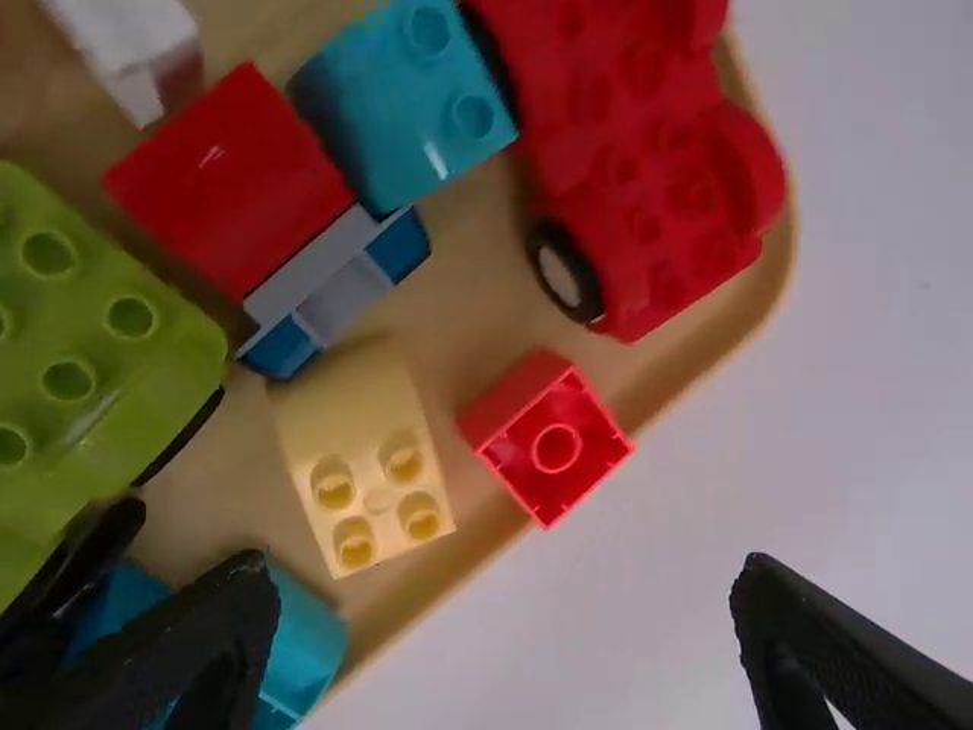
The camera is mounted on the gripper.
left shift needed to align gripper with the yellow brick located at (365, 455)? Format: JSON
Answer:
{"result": true}
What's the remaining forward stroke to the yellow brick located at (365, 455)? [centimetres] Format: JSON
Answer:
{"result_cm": 4.3}
